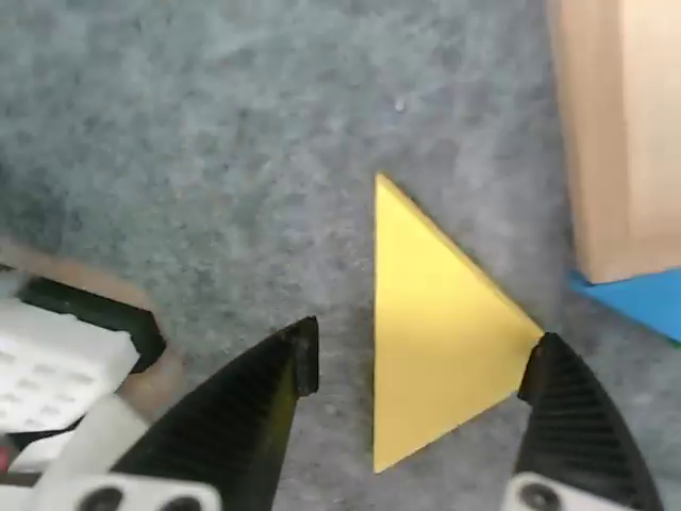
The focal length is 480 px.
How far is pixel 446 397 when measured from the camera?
0.426 ft

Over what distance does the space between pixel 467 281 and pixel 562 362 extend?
2.7 cm

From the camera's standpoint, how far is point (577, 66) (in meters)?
0.096

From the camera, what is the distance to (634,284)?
0.369 ft

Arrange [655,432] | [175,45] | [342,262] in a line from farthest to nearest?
[655,432]
[342,262]
[175,45]

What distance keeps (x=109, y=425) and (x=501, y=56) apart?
131 millimetres

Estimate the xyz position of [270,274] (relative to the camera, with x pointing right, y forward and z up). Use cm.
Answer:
(-2.1, 12.7, -0.5)

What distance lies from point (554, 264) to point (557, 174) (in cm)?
2.4

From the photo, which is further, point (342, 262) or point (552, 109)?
point (342, 262)

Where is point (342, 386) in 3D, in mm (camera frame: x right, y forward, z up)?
(-3, 144, -39)

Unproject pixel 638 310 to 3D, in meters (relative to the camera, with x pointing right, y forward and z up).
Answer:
(0.069, 0.116, -0.013)

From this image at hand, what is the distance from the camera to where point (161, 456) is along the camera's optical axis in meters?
0.080

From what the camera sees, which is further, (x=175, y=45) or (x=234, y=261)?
(x=234, y=261)

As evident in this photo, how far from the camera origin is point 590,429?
8.8 centimetres

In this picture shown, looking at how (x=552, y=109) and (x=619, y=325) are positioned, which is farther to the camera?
(x=619, y=325)

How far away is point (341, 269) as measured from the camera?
0.411ft

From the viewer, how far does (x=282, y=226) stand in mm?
120

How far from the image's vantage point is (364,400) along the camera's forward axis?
0.479 ft

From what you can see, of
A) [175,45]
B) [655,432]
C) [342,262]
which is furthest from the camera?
[655,432]

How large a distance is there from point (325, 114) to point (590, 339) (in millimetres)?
92

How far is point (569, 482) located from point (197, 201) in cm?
9.7

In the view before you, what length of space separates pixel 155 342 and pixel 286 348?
0.159 ft

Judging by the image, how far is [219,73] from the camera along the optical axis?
0.342 feet
